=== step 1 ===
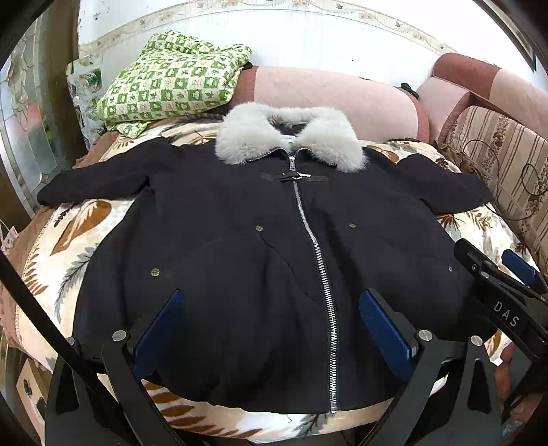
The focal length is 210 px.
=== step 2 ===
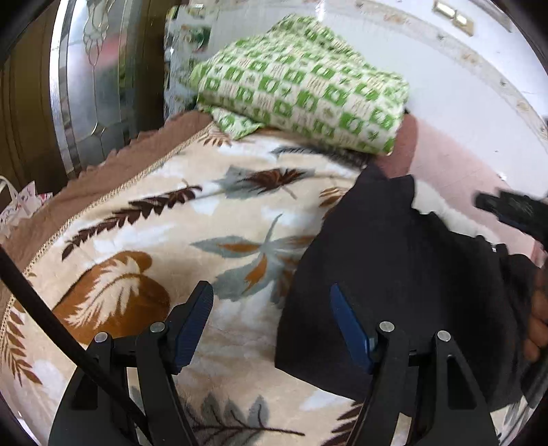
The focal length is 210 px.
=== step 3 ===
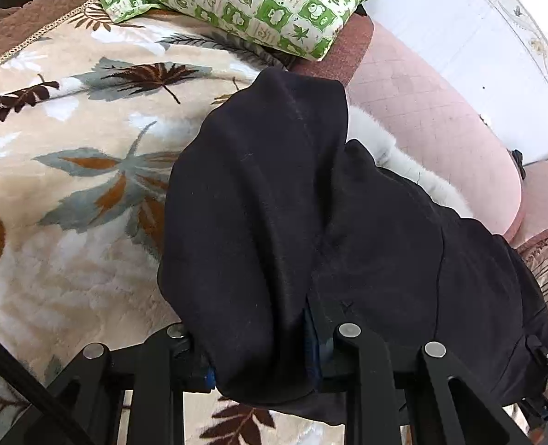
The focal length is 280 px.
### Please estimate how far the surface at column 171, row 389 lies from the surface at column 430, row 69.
roughly 712 mm

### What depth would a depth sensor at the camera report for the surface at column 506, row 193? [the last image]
I'd estimate 569 mm.

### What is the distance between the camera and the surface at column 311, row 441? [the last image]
183 mm, roughly.

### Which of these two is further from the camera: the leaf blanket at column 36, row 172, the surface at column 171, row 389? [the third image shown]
The leaf blanket at column 36, row 172, I'd say.

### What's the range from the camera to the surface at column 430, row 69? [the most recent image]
The camera is 512 mm from the surface at column 430, row 69.

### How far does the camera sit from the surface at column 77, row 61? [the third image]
About 254 mm from the camera.

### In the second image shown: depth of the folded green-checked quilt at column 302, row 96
The camera is 351 mm from the folded green-checked quilt at column 302, row 96.

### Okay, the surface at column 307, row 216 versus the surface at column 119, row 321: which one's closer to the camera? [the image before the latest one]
Pretty sure it's the surface at column 119, row 321.

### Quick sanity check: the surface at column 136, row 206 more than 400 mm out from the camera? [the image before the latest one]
No.

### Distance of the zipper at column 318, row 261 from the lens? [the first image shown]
243 mm, roughly.

